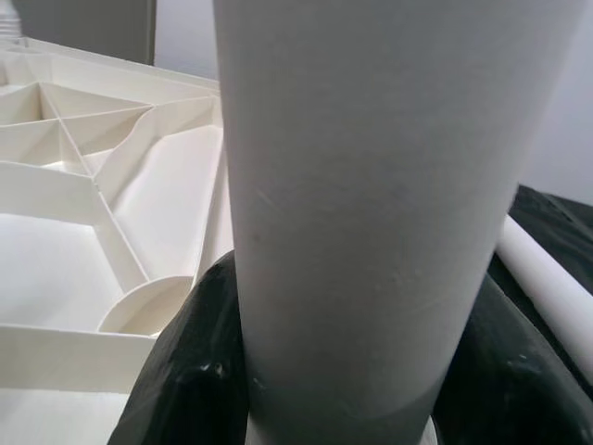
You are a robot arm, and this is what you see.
Question: From this vantage point, how far off is pixel (243, 377)? Roughly is fine.
Answer: Roughly 6 cm.

Question: What's the length of the vector from pixel (436, 398) to pixel (248, 411)? Roughly is fine.
Answer: Close to 3 cm.

Question: Depth to pixel (372, 411), please. Roughly is fine.
Answer: Somewhere near 6 cm.

Question: Depth reading at pixel (205, 300)? Roughly is fine.
Answer: Depth: 6 cm.

Question: Q: distance between pixel (243, 377) and pixel (540, 232)? Roughly is fine.
Answer: approx 41 cm

Question: i need the depth for pixel (436, 398)
Roughly is fine.
Answer: About 6 cm from the camera.

